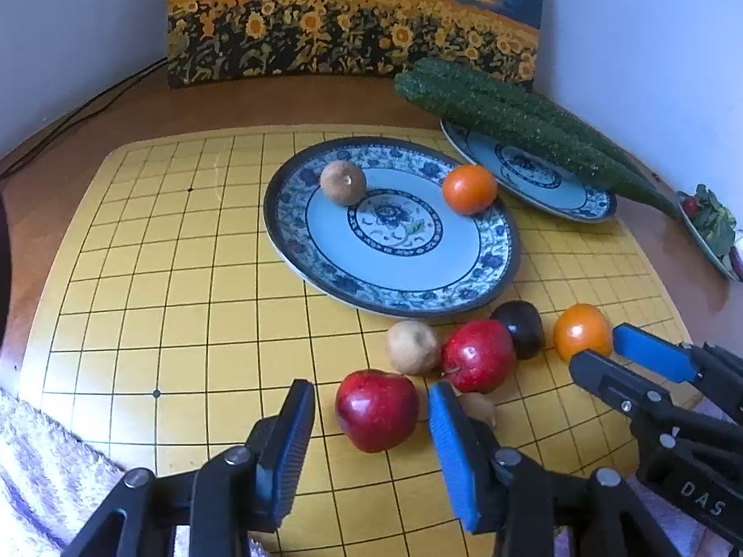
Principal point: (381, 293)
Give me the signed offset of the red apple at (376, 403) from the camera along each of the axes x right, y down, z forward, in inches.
(0.1, 1.3, 4.4)
